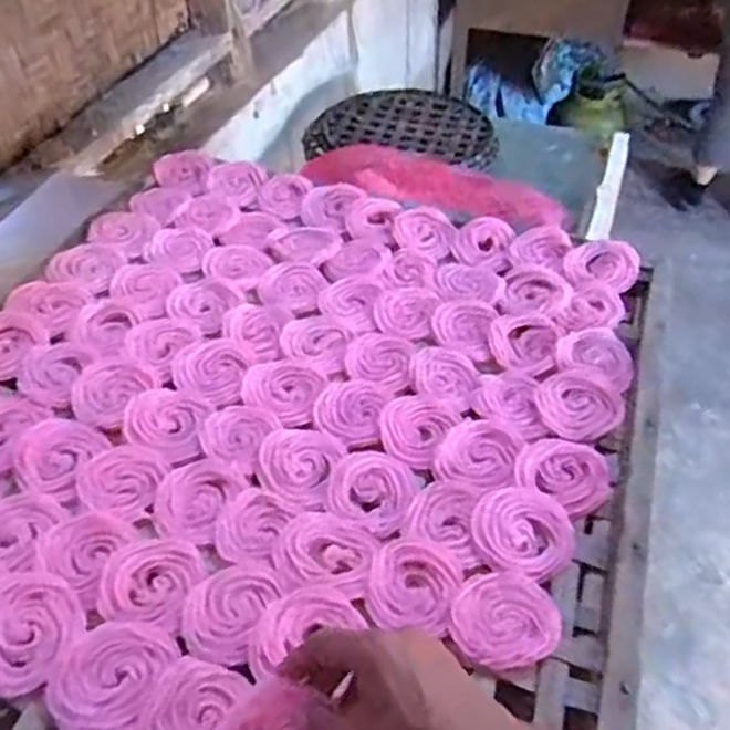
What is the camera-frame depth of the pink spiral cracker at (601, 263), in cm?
78.7
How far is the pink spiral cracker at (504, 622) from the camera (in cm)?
51.7
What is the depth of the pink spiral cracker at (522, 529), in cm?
57.7
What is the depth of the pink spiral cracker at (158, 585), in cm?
53.1
